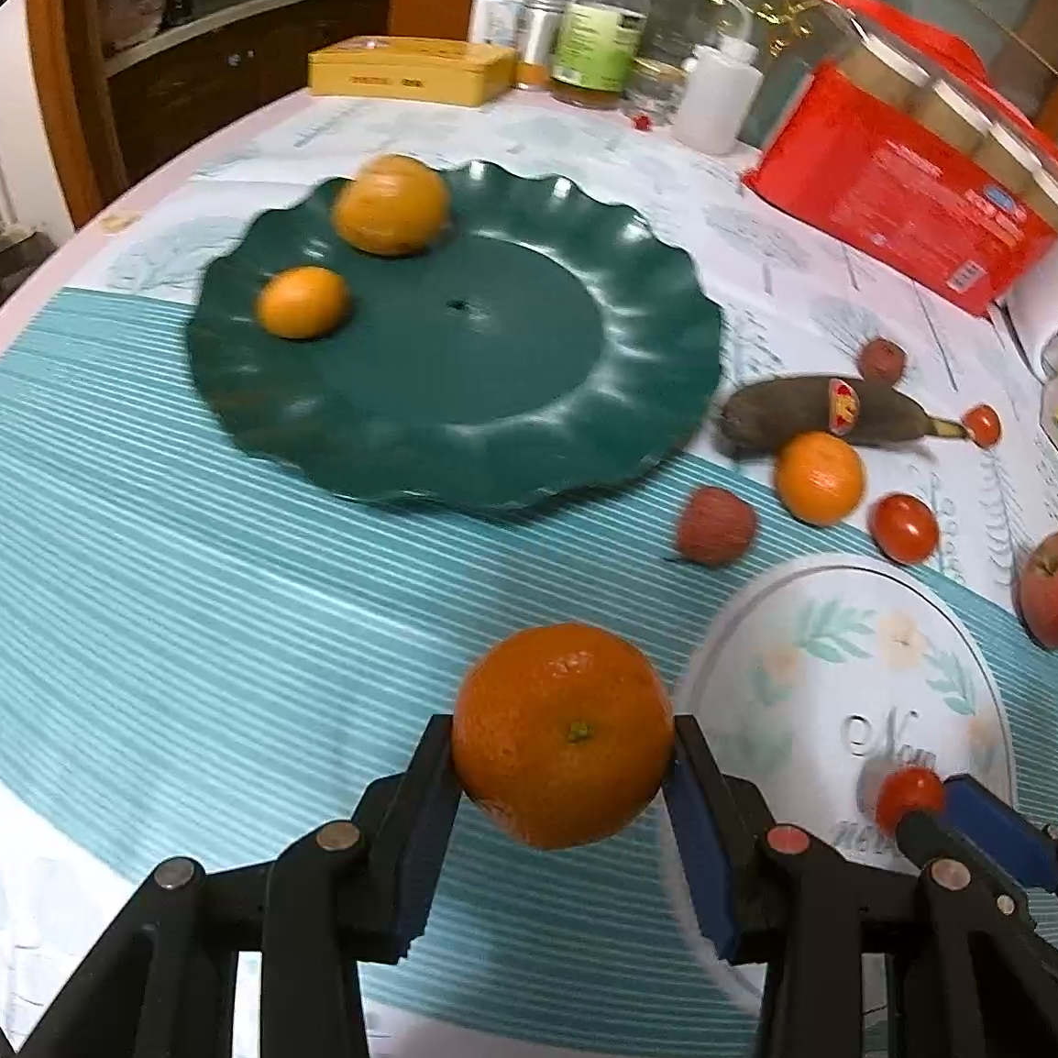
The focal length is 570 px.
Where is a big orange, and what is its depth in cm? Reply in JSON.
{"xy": [565, 731], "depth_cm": 9.6}
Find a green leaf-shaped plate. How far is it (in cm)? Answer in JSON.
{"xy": [519, 363], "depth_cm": 22.6}
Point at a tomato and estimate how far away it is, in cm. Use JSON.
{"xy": [901, 524], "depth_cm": 21.7}
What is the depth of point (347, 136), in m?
0.308
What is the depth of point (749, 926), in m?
0.063
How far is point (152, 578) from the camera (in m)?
0.164
